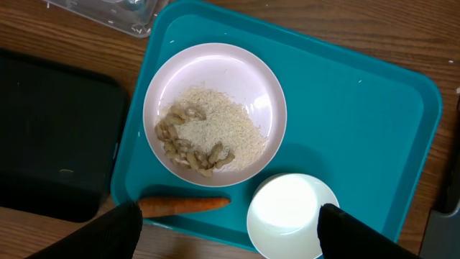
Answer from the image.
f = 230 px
Operator: Which way must the camera pan, left or right, for the carrot at pixel 157,206 to arrive at the middle of the frame?
Robot: left
Operator: If an object sitting exactly at the photo's centre swapped places with the teal tray at pixel 364,104, which way would that object move, right or left?
Robot: right
